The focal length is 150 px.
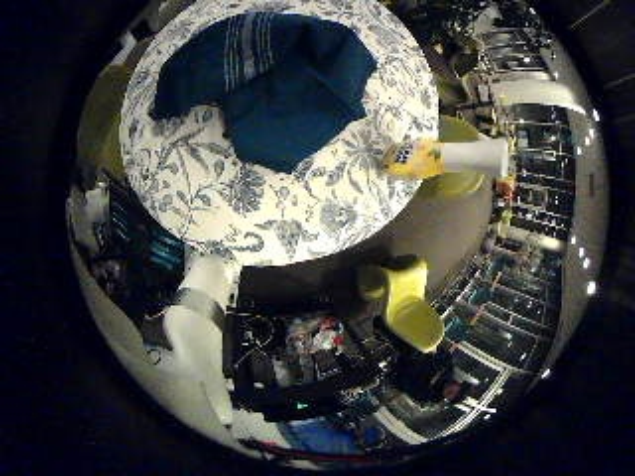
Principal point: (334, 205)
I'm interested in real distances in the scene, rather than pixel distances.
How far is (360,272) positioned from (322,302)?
17.87 inches

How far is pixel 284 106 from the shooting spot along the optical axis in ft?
0.583

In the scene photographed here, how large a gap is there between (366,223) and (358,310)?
5.617 ft

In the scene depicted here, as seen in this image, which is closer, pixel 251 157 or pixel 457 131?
pixel 251 157

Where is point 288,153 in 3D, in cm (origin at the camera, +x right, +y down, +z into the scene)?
(-5.8, -5.2, 16.6)

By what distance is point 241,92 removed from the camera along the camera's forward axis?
156 mm

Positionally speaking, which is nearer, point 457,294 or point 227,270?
point 227,270

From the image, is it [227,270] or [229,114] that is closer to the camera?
[229,114]

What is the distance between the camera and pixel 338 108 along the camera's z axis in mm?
185

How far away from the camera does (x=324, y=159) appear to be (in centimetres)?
28.2

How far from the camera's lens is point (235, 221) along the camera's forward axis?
22.7 cm

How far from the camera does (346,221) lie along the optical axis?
322mm

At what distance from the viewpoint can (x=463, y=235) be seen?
236.2cm

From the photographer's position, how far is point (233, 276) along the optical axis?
0.264m

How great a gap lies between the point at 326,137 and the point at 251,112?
11.5cm

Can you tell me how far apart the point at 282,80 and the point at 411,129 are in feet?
1.153

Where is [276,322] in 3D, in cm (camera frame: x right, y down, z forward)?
(-47.4, 95.6, 88.4)
